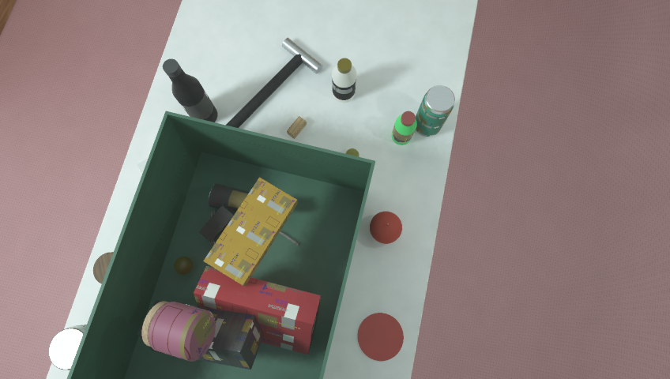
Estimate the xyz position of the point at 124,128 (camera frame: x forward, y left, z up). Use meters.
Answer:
(1.755, 0.814, 0.237)

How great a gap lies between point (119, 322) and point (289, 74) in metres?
0.646

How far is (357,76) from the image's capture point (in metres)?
1.100

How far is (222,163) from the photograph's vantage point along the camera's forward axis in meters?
1.045

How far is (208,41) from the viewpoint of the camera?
44.30 inches

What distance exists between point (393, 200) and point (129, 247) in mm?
549

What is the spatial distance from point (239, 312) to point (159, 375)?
0.865 ft

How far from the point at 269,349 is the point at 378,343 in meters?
0.226

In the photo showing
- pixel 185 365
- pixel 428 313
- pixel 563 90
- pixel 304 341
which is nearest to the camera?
pixel 304 341

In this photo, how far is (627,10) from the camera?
6.142 ft

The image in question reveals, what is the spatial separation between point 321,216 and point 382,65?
1.319 feet

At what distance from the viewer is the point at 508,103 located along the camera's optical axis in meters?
1.774

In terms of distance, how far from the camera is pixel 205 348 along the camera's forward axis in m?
0.776

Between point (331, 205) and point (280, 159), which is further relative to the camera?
point (331, 205)

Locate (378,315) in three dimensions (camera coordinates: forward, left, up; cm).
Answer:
(96.1, -9.3, -26.7)

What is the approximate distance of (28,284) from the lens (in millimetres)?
1613

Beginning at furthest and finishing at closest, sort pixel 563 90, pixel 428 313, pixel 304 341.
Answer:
pixel 563 90, pixel 428 313, pixel 304 341

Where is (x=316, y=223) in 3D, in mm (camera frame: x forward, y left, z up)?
(1011, 41, -75)

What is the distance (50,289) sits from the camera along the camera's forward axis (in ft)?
5.278

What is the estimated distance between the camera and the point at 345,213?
3.332ft

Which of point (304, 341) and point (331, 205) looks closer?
point (304, 341)

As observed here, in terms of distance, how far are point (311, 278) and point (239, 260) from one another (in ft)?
0.714

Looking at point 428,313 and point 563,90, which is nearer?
point 428,313
